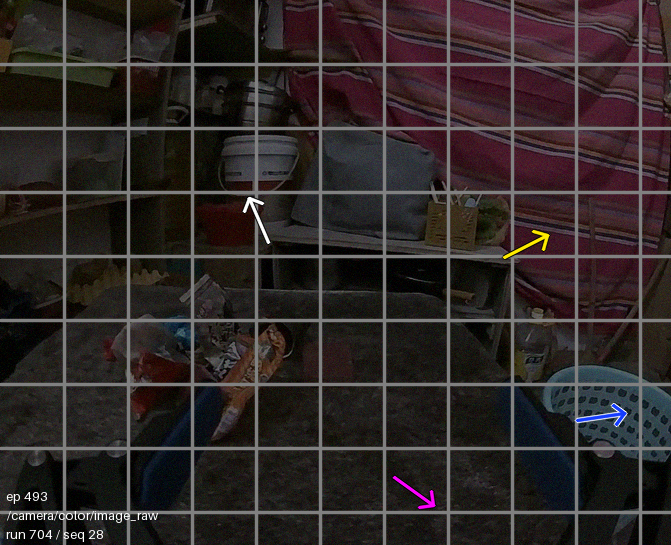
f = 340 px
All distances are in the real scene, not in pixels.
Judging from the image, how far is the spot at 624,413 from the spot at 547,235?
Roughly 105.3 centimetres.
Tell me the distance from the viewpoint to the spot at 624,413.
It's 33.3 centimetres away.
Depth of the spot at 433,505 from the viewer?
Approximately 21.0 centimetres.
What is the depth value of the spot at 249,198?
It's about 116.9 centimetres away.
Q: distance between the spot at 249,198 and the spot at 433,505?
Roughly 113.1 centimetres in a straight line.
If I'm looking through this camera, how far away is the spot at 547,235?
Around 120.5 centimetres.
